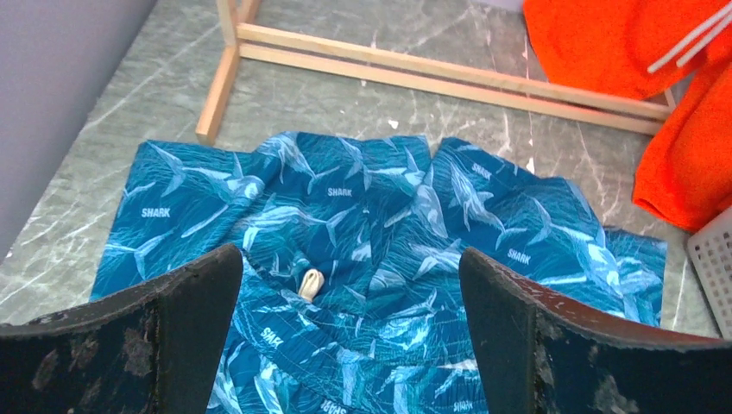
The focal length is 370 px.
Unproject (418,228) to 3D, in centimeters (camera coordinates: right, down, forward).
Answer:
(5.3, 1.9, 37.4)

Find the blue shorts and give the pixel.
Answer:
(388,216)

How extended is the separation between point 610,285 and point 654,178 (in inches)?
7.21

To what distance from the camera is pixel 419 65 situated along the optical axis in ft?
1.450

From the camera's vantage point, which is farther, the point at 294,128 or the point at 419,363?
the point at 294,128

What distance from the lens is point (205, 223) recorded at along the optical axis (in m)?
0.352

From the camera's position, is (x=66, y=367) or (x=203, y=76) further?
(x=203, y=76)

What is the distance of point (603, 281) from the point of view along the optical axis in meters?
0.378

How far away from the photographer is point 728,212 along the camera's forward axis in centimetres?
38.3

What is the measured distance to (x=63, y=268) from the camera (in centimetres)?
32.7

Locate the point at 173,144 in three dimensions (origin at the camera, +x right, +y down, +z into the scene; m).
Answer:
(-0.189, -0.064, 0.365)

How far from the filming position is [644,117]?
494 millimetres

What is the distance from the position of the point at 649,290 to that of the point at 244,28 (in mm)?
522

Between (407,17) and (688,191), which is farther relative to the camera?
(407,17)

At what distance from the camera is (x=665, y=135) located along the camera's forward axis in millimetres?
450

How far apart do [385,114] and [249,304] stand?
27.8 centimetres

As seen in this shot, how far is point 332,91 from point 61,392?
430 millimetres

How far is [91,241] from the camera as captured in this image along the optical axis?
0.340m
